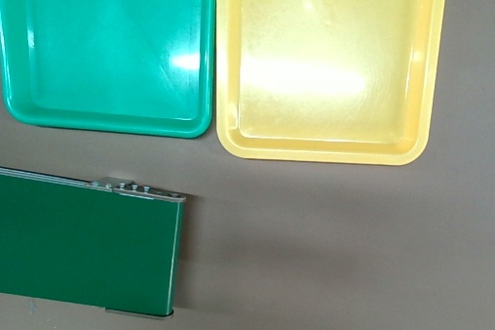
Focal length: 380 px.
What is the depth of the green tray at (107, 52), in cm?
44.8
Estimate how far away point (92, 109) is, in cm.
48.2
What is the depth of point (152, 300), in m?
0.472
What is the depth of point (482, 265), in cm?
54.3
